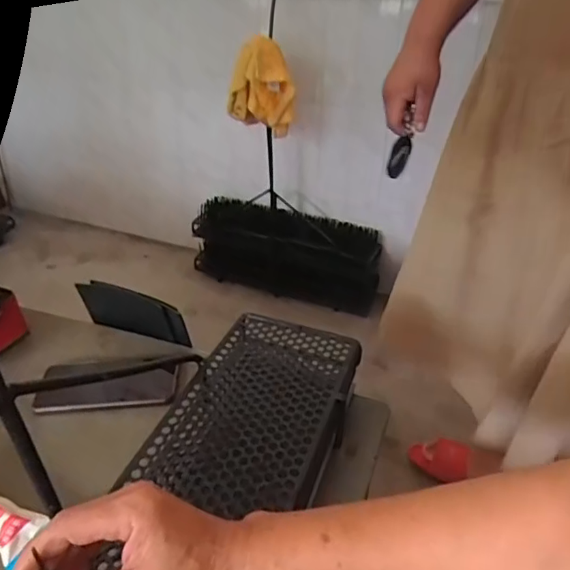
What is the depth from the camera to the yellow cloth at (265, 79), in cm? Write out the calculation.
Edge pixels: (274, 40), (274, 137)
Real size across the line of sight ≈ 23.4 cm
Apparent size = 137 - 40 = 97 px
Focal length ≈ 520 px
Distance = focal length × real size / apparent size = 520 × 23.4 / 97 = 125.4 cm
